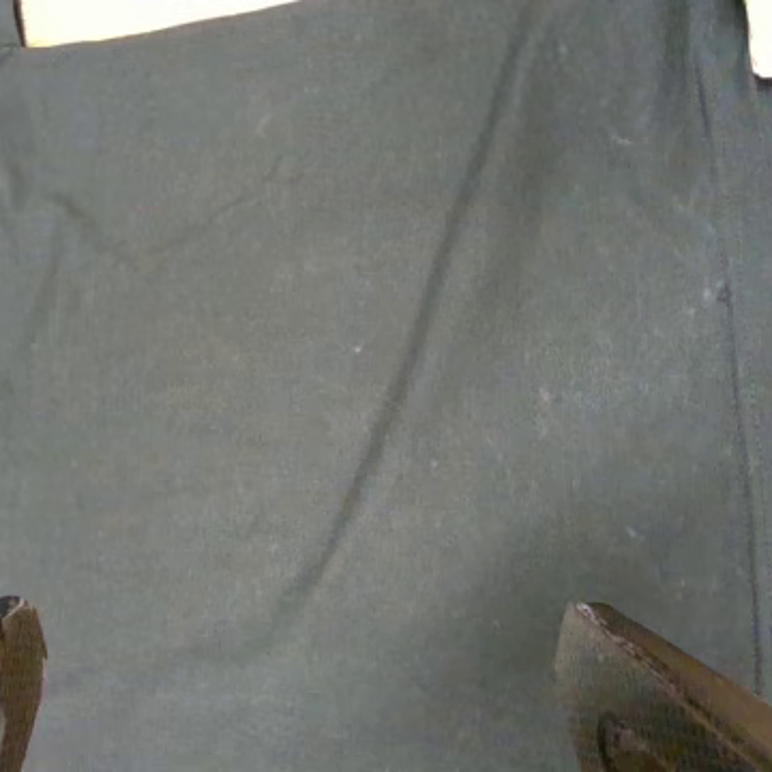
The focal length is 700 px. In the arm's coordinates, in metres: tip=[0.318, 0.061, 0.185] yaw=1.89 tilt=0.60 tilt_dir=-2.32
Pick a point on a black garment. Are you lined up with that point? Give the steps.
Black garment: pixel (249, 342)
Going straight down, the gripper lands at: (454, 511)
Gap right in the image ≈ -0.091 m
Gap up in the image ≈ 0.073 m
Image right, in the arm's axes = (cos(yaw), sin(yaw)) = (cos(1.89), sin(1.89)) = (-0.314, 0.949)
Image up, in the arm's axes = (-sin(yaw), cos(yaw)) = (-0.949, -0.314)
Move = gap right × image right + gap up × image up = -0.091 × (-0.314, 0.949) + 0.073 × (-0.949, -0.314) = (-0.041, -0.109) m
Target = tip + move = (0.318, 0.061) + (-0.041, -0.109) = (0.277, -0.048) m
Distance to move = √((-0.041)² + (-0.109)²) = 0.116 m
Lined up (within 0.02 m)? 0.116 ≥ 0.02, so no
